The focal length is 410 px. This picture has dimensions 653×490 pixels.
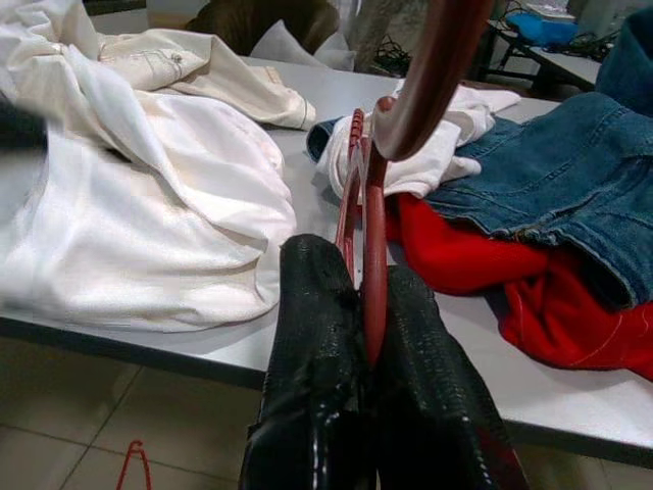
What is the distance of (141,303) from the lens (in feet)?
0.711

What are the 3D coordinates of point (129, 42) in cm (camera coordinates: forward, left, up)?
(44.1, 21.5, 21.9)

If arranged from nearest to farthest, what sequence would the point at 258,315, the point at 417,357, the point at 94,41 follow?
the point at 417,357, the point at 258,315, the point at 94,41

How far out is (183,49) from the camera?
45.8 centimetres

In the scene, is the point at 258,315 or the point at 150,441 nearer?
the point at 258,315

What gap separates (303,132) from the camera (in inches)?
19.56

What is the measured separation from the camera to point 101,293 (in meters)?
0.214

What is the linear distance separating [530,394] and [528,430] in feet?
0.063

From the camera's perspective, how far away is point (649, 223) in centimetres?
21.3

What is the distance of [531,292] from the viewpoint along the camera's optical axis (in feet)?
0.799

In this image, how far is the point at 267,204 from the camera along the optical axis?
0.275 metres

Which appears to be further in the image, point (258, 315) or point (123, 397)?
point (123, 397)

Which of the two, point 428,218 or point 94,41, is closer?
point 428,218

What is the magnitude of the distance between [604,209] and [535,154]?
0.136 meters

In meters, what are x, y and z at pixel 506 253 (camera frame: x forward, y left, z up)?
(0.249, -0.109, -0.006)

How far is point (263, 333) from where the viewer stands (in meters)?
0.233

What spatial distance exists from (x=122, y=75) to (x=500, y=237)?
0.378 metres

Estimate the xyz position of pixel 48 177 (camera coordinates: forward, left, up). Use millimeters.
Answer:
(235, 161, 39)

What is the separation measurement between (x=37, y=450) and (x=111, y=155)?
828mm

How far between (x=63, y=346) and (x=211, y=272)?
8.7 centimetres

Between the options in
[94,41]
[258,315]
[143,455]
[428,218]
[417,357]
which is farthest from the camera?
[143,455]

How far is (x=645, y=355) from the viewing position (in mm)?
227

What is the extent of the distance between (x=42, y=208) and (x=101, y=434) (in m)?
0.841
